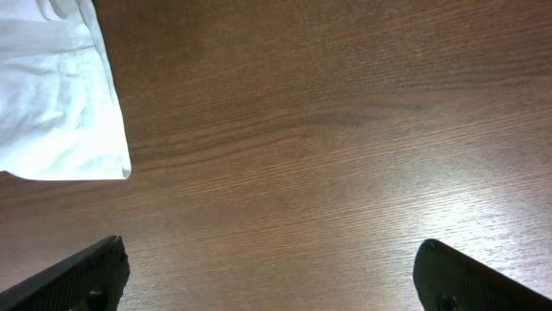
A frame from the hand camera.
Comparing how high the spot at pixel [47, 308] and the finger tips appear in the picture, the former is lower.
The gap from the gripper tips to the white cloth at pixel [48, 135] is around 27.8 cm.
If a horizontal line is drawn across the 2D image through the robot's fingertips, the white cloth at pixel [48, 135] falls above it.
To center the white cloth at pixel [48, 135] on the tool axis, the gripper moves 20.5 cm to the left and 4.2 cm down.
